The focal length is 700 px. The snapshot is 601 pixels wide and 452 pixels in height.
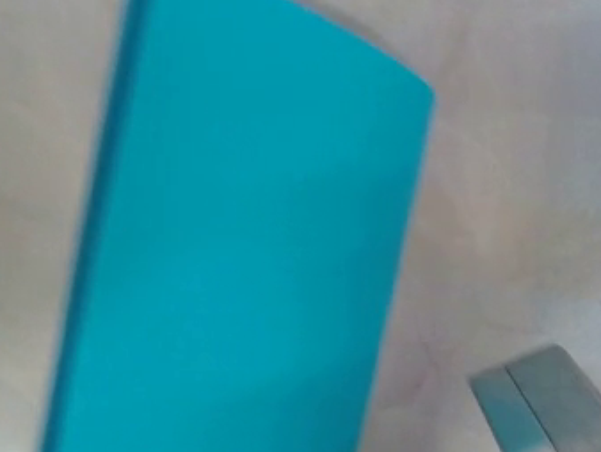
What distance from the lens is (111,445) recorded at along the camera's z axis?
128 mm

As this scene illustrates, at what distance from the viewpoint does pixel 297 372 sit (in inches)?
6.69

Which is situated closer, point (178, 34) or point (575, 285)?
point (178, 34)

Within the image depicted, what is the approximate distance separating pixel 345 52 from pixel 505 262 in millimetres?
125

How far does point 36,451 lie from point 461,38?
0.16 metres

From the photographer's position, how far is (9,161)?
4.17 inches

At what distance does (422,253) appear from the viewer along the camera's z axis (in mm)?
211

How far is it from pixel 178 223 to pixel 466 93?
119 millimetres

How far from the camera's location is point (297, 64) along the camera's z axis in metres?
0.15

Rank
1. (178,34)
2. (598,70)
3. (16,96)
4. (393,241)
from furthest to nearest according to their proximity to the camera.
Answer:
(598,70) > (393,241) > (178,34) > (16,96)

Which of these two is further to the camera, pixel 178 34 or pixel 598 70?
pixel 598 70

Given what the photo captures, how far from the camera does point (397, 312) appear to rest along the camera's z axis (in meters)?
0.20

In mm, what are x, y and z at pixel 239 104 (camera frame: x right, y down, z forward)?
(-13, -25, 143)

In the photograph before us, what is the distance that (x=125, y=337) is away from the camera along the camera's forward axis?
5.03 inches

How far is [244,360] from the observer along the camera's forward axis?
0.15 meters

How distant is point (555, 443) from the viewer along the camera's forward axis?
138 millimetres

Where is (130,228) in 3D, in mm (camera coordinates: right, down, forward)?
(-31, 1, 125)

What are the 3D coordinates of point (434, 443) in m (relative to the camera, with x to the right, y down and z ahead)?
(0.045, 0.074, 0.236)

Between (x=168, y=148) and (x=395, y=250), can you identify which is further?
(x=395, y=250)

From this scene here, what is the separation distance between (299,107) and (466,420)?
5.87 inches

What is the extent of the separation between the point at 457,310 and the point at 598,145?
13.6cm

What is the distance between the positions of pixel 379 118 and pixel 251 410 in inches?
3.14

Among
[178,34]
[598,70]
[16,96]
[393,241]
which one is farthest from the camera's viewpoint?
[598,70]
